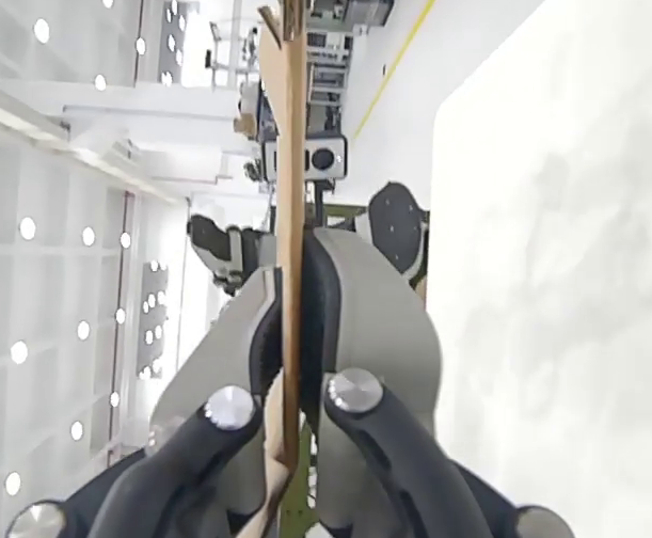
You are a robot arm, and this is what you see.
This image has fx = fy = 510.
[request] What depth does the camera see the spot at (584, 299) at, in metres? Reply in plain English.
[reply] From the lens, the spot at (584, 299) is about 0.355 m away.
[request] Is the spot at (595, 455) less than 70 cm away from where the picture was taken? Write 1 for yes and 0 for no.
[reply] 1
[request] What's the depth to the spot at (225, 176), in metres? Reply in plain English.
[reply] Measured from the camera, the spot at (225, 176) is 6.922 m away.
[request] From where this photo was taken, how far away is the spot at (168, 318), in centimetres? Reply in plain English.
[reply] From where the picture was taken, the spot at (168, 318) is about 733.1 cm away.
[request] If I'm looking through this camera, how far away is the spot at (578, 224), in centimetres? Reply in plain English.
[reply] In this image, the depth of the spot at (578, 224) is roughly 36.6 cm.
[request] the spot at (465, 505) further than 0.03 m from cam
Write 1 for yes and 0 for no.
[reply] 1
